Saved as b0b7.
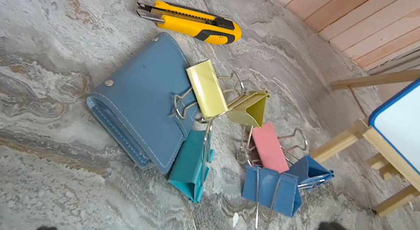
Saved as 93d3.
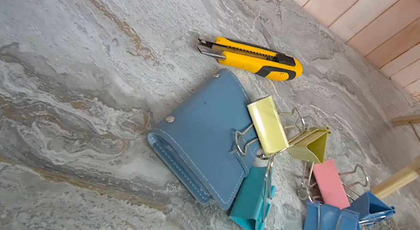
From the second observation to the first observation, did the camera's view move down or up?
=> down
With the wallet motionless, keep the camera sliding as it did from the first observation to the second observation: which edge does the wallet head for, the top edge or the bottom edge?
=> the bottom edge
